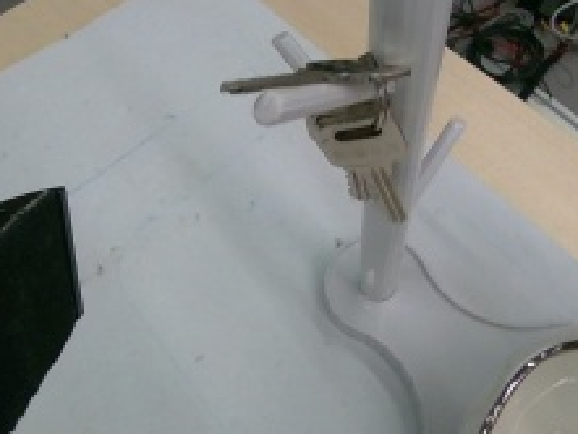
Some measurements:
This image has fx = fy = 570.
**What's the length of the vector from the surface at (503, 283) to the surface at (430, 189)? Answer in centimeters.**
7.0

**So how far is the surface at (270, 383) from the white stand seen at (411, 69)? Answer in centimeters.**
21.1

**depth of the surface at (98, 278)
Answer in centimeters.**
34.3

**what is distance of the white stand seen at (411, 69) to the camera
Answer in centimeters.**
14.1

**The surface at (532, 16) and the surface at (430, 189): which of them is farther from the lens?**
surface at (532, 16)

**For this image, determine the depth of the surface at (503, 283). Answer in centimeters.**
31.7

